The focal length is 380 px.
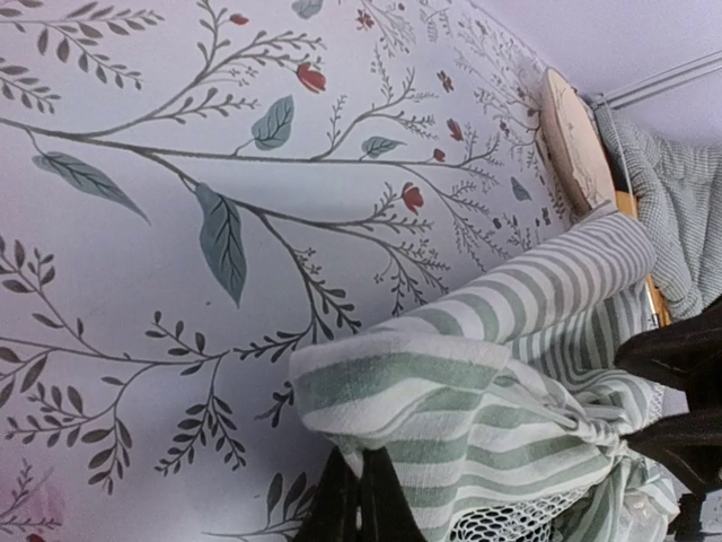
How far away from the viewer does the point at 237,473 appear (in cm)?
10.5

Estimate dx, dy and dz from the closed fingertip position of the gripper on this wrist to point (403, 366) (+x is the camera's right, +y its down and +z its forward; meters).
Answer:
(0.011, -0.026, 0.001)

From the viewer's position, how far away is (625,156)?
513 mm

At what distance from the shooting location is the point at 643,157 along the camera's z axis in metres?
0.498

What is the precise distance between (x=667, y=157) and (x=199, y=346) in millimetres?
795

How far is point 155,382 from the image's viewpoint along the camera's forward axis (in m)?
0.096

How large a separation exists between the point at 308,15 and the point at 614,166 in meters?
0.609

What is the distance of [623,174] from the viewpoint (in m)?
0.520

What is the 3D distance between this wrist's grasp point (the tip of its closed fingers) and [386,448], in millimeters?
8

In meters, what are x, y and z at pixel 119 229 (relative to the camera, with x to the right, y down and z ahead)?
(-0.070, -0.011, 0.098)

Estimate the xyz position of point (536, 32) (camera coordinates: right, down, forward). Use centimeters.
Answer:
(24.5, -32.0, 42.2)

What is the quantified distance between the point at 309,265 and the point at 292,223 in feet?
0.055

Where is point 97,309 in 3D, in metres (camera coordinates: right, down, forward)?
(-0.072, 0.012, 0.090)

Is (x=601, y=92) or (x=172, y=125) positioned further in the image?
(x=601, y=92)

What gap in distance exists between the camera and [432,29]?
24.4 centimetres

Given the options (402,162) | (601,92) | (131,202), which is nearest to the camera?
(131,202)

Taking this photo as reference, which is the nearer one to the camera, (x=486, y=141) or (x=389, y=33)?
(x=389, y=33)

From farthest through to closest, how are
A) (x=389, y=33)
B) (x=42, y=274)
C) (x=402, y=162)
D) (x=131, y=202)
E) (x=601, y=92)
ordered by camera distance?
(x=601, y=92) → (x=389, y=33) → (x=402, y=162) → (x=131, y=202) → (x=42, y=274)

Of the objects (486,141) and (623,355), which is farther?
(486,141)

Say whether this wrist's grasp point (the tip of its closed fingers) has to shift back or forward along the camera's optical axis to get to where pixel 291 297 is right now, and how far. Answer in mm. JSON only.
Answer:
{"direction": "forward", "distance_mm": 38}

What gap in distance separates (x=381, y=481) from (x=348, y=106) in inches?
6.02

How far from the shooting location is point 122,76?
10.3cm

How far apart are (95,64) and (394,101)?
5.71 inches

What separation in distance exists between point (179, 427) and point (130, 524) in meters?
0.035

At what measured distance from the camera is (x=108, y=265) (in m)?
0.094

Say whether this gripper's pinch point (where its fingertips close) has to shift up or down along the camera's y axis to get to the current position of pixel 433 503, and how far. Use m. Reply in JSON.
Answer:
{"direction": "down", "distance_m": 0.020}

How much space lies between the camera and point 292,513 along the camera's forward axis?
0.370 ft
